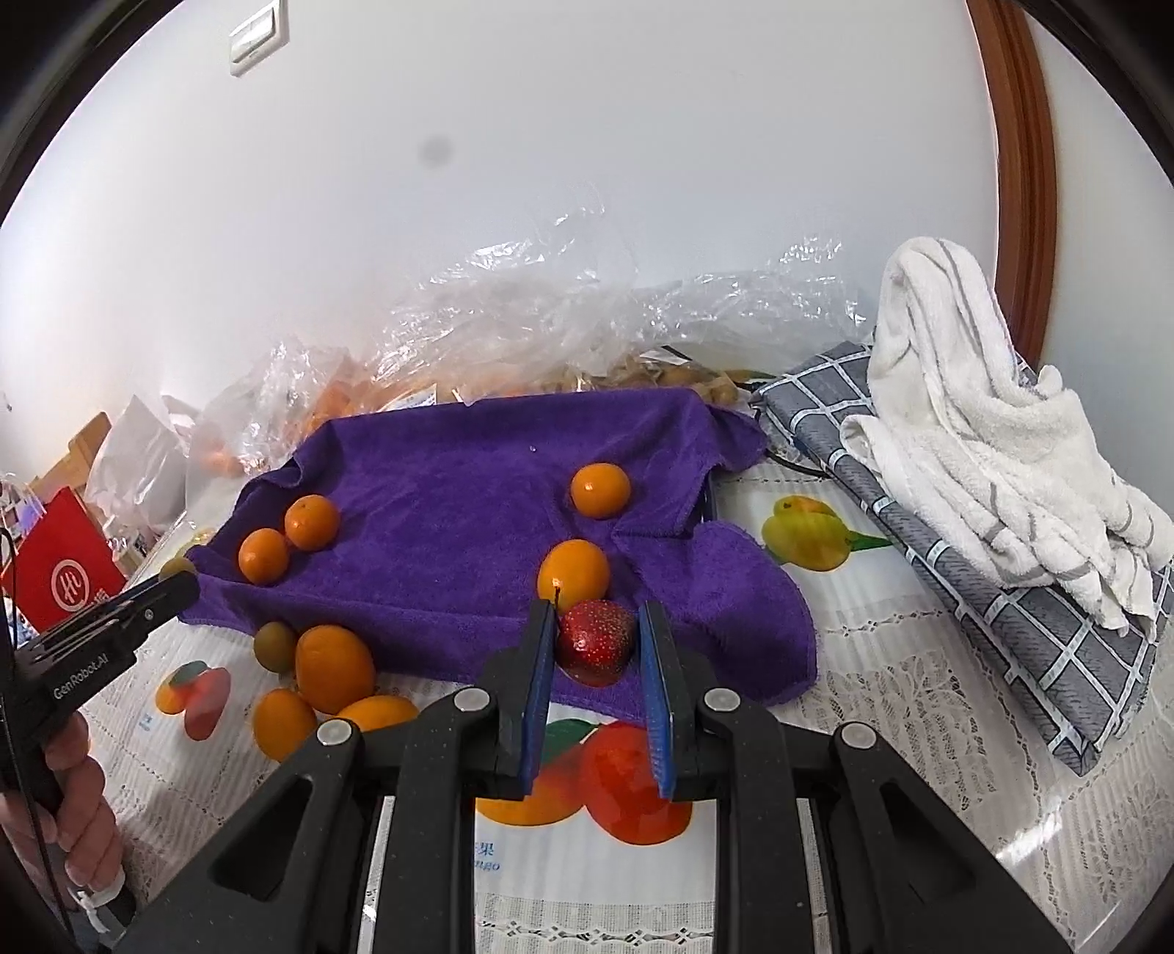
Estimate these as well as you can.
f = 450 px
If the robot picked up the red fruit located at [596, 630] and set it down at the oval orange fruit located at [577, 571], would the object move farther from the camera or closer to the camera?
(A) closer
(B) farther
B
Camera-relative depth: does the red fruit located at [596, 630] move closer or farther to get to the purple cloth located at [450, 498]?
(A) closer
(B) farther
B
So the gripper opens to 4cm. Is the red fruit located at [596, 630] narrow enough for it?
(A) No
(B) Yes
B
